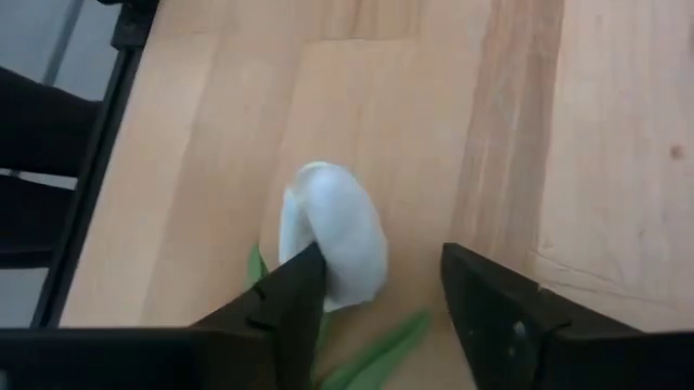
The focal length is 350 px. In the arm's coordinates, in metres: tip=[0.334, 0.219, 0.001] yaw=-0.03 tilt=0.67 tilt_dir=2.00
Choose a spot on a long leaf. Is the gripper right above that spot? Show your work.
Long leaf: pixel (364, 373)
Spot straight below the gripper: (381, 255)
Error right in the picture ≈ -0.010 m
Error up in the picture ≈ -0.037 m
Picture right, in the arm's axes = (cos(yaw), sin(yaw)) = (cos(-0.03), sin(-0.03)) = (1.000, -0.030)
Picture up, in the arm's axes = (-sin(yaw), cos(yaw)) = (0.030, 1.000)
Move = error right × picture right + error up × picture up = -0.010 × (1.000, -0.030) + (-0.037) × (0.030, 1.000) = (-0.011, -0.037) m
New position = tip + move = (0.334, 0.219) + (-0.011, -0.037) = (0.323, 0.182) m
Length of the move = √((-0.011)² + (-0.037)²) = 0.039 m
Lined up (within 0.02 m)? 0.039 ≥ 0.02, so no
